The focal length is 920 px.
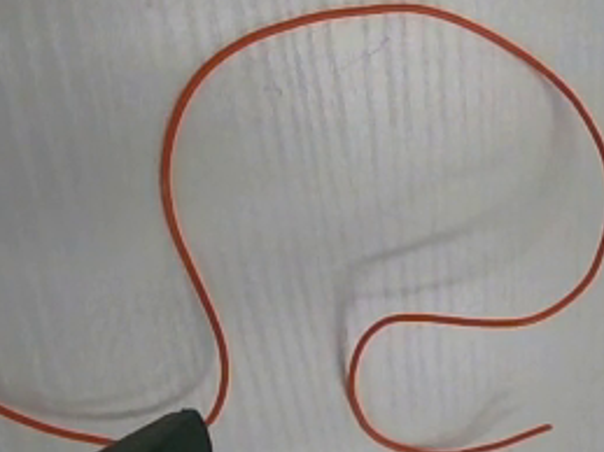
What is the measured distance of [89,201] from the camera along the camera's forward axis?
220mm

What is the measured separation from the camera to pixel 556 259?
0.822 feet

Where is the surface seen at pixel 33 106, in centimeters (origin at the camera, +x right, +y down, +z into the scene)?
(-5.6, -2.5, 21.4)

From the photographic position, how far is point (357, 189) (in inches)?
9.19

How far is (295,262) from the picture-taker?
0.233 metres

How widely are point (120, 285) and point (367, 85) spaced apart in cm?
7.6

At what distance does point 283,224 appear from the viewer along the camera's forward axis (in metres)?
0.231

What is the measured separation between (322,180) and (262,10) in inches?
1.64

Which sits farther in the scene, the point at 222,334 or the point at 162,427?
the point at 222,334

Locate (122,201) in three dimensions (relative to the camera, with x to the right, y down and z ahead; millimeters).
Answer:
(-40, -5, 221)

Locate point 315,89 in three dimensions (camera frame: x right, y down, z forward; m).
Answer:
(0.004, -0.032, 0.226)

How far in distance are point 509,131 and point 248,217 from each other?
0.235ft

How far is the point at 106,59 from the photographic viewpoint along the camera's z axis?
215 mm

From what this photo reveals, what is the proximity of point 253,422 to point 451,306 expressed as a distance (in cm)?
6.1

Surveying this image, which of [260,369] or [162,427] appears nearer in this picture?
[162,427]

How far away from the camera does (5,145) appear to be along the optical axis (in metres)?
0.214

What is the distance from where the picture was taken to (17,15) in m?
0.210

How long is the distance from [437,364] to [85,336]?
9.1 cm

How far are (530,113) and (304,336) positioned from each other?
8.3 cm

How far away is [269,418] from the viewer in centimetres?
24.0
